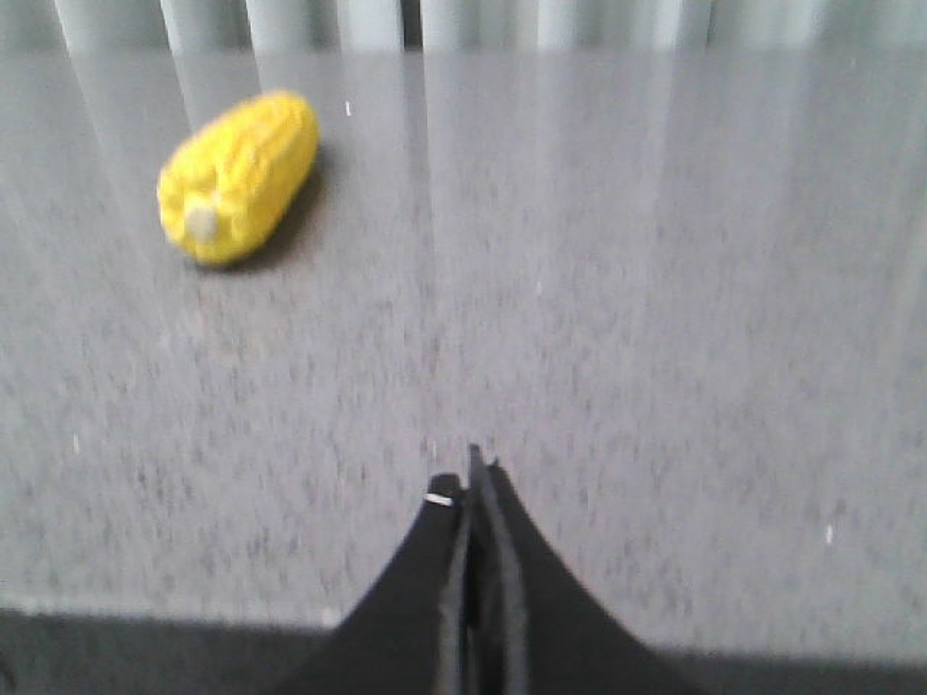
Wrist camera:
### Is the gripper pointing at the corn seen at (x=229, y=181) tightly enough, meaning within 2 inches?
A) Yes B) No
B) No

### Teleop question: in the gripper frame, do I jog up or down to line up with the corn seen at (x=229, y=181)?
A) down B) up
B) up

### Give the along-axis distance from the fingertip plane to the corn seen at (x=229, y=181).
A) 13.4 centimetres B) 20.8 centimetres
B) 20.8 centimetres

